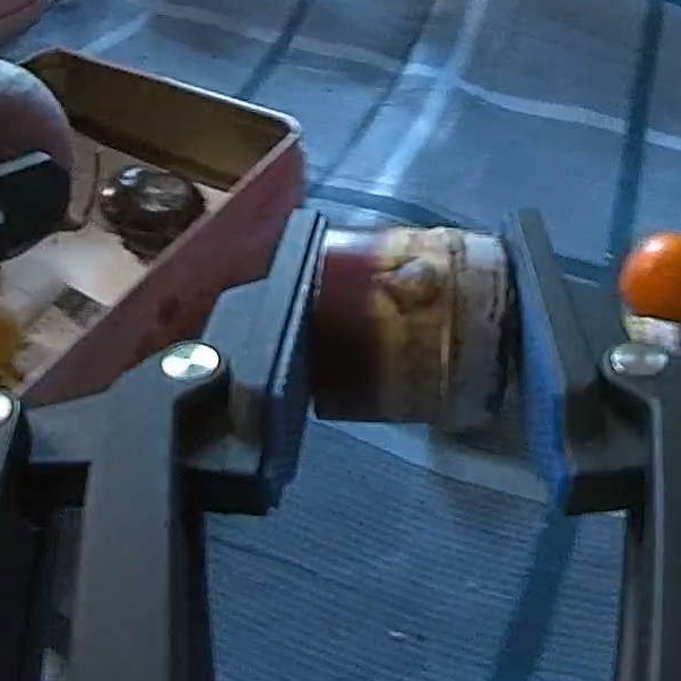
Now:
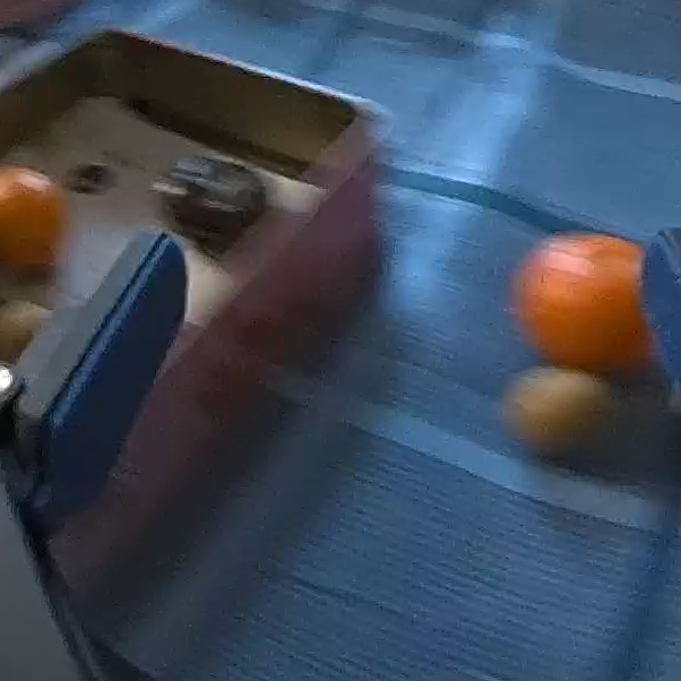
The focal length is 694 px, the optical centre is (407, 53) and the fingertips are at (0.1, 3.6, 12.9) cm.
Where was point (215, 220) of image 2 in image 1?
[148, 220]
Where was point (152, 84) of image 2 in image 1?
[94, 102]
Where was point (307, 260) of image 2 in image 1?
[227, 257]
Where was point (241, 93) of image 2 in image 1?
[177, 111]
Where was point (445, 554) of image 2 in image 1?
[356, 520]
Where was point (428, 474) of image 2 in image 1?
[342, 449]
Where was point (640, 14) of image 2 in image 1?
[552, 45]
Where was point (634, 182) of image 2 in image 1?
[539, 197]
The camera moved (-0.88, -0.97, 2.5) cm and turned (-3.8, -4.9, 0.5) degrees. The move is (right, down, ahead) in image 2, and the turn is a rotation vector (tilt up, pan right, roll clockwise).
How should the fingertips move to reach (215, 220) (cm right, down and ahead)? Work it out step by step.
Match in image 1: (148, 220)
Lens distortion: too large to triangulate
Depth by eye ≈ 22.4 cm
Right of the camera ≈ -6.5 cm
Down from the camera ≈ 5.6 cm
From the fingertips = (right, down, depth) - fingertips = (-6.5, 5.6, 22.4) - (0.1, 3.6, 12.9) = (-6.6, 2.0, 9.5) cm
Would the fingertips close on that exact spot? no
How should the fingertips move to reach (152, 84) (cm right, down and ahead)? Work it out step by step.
Match in image 1: (94, 102)
Lens distortion: too large to triangulate
Depth by eye ≈ 30.0 cm
Right of the camera ≈ -11.6 cm
Down from the camera ≈ 1.4 cm
From the fingertips = (right, down, depth) - fingertips = (-11.6, 1.4, 30.0) - (0.1, 3.6, 12.9) = (-11.7, -2.2, 17.1) cm
Would the fingertips close on that exact spot? no
